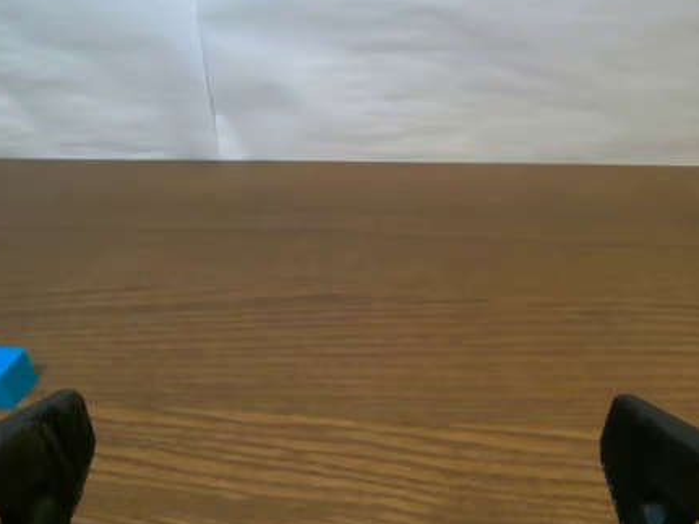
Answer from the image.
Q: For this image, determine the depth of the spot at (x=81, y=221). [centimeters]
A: Approximately 52.9 cm.
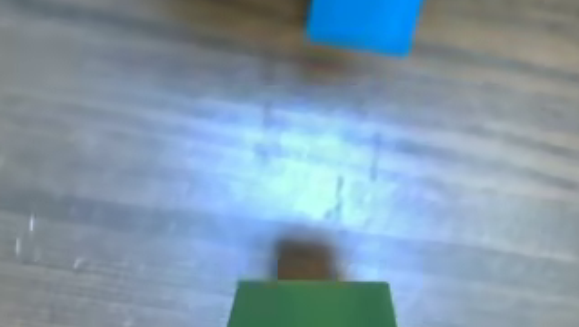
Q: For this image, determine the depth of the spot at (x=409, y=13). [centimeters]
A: Approximately 14.5 cm.
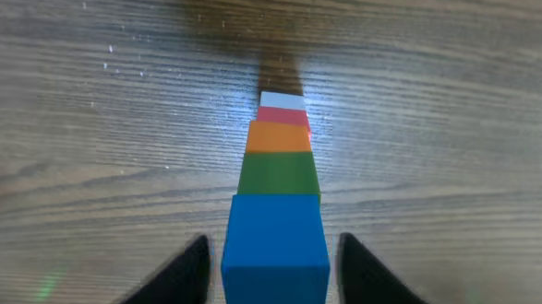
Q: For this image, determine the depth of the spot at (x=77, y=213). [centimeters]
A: Approximately 22.8 cm.
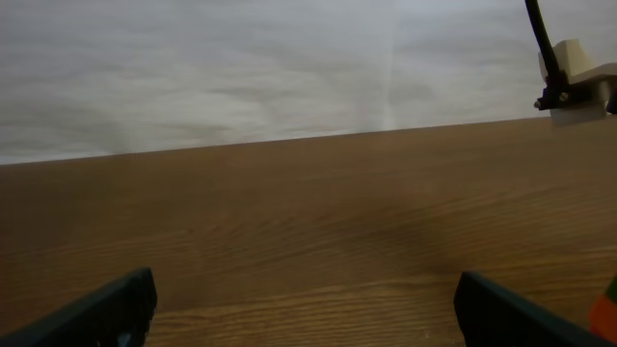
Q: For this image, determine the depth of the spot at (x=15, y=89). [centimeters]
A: Approximately 52.0 cm.
